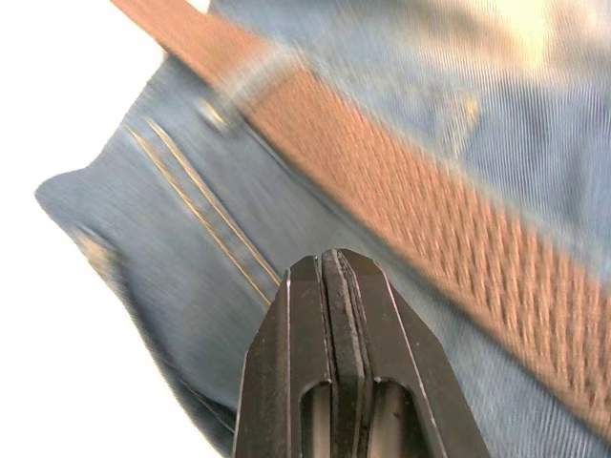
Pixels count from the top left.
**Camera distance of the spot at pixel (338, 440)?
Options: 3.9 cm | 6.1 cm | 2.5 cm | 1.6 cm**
6.1 cm

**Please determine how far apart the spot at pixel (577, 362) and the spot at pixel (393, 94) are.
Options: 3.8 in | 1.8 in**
3.8 in

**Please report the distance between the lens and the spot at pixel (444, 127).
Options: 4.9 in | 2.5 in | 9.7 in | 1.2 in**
4.9 in

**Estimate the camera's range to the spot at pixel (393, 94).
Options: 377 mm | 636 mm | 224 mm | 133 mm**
133 mm

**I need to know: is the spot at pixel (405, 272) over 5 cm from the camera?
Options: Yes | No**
Yes

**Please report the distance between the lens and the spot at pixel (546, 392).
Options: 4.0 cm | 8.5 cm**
8.5 cm

